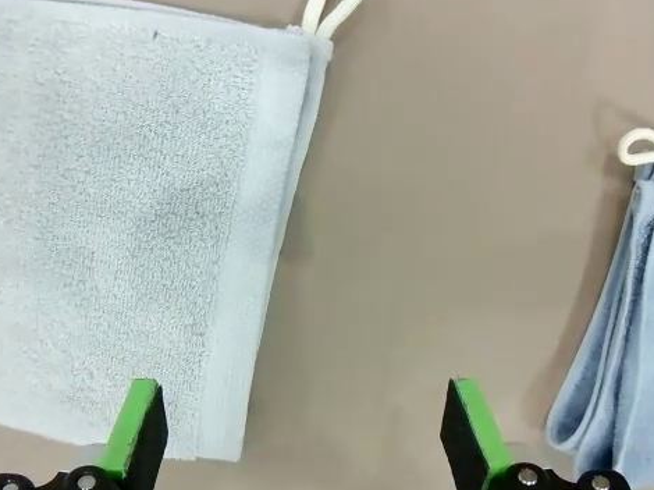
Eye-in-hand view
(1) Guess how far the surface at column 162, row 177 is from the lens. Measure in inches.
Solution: 7.0
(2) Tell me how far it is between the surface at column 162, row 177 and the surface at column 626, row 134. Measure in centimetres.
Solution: 20.9
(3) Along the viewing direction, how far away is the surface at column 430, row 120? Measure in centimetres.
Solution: 19.2
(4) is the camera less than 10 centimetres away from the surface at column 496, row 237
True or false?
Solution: False
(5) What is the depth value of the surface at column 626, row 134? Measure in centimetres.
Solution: 20.9
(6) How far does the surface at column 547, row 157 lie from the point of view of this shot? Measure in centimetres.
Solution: 20.6
